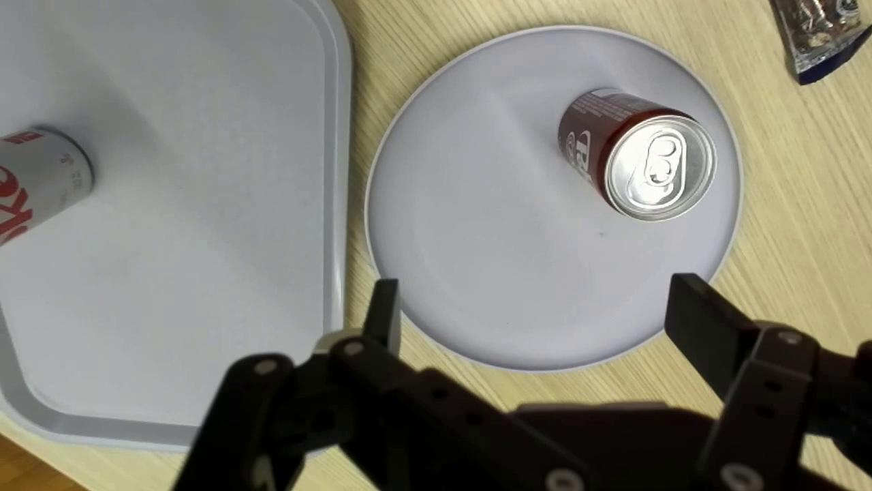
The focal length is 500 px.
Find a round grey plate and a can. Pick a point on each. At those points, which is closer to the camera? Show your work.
Round grey plate: at (534, 273), depth ≈ 38.7 cm
Can: at (634, 144), depth ≈ 23.8 cm
Compare the depths: 23.8 < 38.7
Closer to the camera: can
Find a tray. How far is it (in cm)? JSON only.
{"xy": [180, 277], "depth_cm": 39.5}
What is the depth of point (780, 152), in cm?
34.7
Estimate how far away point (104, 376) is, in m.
0.44
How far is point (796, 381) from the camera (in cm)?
9.1
